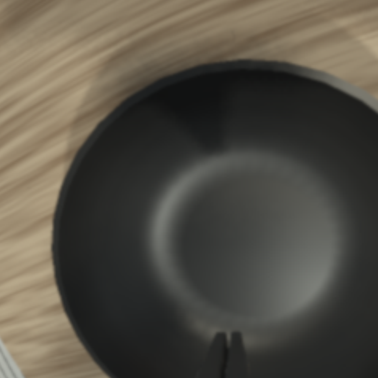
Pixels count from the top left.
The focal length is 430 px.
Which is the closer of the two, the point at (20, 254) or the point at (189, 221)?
point at (189, 221)

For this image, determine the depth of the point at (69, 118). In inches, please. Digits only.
7.1

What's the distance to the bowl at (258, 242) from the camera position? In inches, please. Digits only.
6.7

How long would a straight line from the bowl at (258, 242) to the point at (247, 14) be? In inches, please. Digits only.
3.6

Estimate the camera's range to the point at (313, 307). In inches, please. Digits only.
6.7

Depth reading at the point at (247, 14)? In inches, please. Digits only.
6.1

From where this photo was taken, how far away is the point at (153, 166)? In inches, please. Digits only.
6.4

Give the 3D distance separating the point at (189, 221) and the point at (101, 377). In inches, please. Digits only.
4.2

